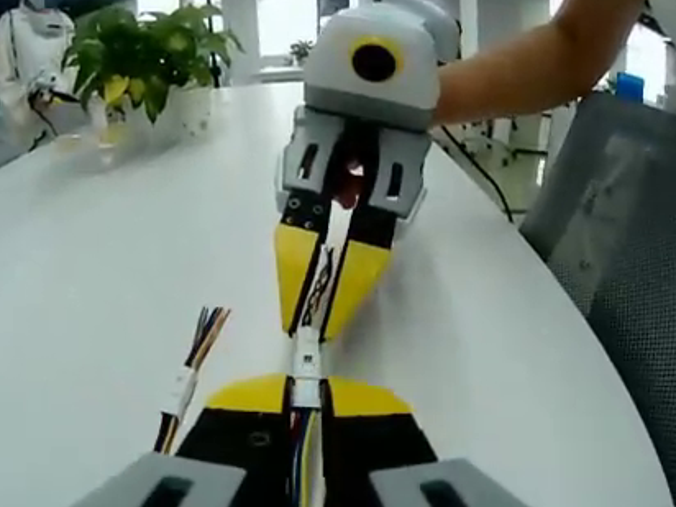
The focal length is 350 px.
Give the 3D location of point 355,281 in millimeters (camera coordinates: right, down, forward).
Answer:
(8, 13, 156)

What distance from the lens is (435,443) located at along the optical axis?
0.153 metres

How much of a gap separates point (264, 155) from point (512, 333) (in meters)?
0.470

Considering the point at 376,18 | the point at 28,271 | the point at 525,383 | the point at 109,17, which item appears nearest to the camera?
the point at 376,18

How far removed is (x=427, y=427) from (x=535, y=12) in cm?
576.2

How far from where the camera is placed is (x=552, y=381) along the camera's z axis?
0.575ft

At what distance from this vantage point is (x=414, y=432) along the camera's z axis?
0.075 m

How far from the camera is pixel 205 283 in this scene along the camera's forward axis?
26.4 cm

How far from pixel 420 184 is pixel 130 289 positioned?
0.239m

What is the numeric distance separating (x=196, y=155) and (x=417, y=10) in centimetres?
50.5

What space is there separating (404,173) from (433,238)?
5.95 inches

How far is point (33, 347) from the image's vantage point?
7.11 inches

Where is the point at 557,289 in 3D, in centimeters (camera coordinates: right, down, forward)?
(18.4, 3.5, 24.8)

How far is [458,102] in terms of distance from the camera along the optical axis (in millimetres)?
286

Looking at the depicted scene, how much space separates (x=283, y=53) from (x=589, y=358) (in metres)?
5.468

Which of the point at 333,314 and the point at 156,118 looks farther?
the point at 156,118

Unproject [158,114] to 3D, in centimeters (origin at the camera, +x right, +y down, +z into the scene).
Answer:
(-33.4, -25.5, 54.5)

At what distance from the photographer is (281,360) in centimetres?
20.3

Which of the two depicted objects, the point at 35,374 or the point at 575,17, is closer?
the point at 35,374

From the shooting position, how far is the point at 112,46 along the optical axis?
44.8cm

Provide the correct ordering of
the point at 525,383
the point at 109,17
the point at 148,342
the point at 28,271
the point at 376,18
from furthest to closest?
the point at 109,17 > the point at 28,271 > the point at 148,342 > the point at 525,383 > the point at 376,18

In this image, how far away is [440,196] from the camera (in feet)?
1.330

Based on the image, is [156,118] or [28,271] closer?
[28,271]
